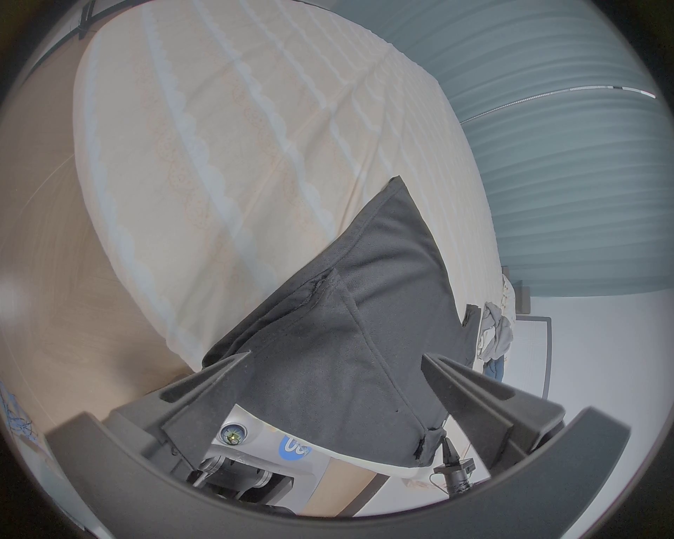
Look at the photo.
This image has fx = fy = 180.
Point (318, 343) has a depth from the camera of 5.8 in.
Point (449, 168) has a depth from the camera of 16.8 in.
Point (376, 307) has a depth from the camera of 7.8 in.
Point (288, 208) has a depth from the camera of 5.7 in.
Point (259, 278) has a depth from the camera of 5.1 in.
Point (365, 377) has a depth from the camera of 7.0 in.
